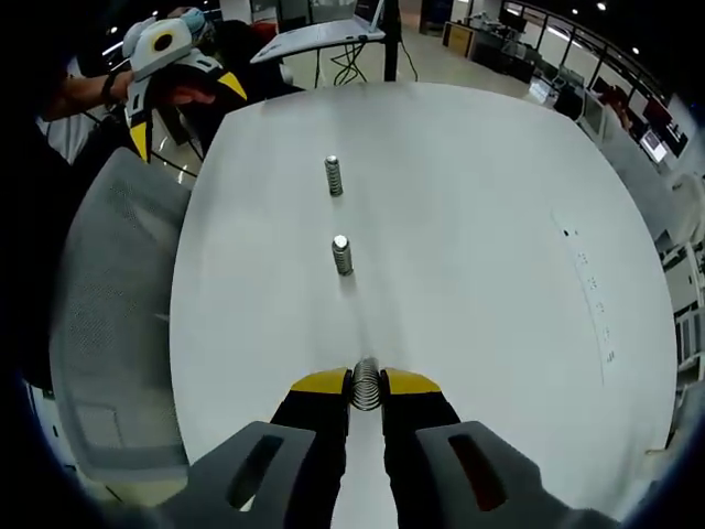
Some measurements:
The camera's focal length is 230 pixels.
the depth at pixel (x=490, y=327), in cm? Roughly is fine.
That's 21 centimeters.

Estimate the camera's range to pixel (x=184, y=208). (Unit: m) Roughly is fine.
I'd estimate 0.30 meters.

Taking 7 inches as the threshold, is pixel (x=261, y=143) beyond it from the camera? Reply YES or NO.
YES

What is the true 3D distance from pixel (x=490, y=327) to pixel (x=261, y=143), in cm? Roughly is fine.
Close to 44 centimeters.

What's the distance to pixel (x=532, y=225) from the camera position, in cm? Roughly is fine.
Estimated at 27 centimeters.

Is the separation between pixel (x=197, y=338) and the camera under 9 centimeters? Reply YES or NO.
NO

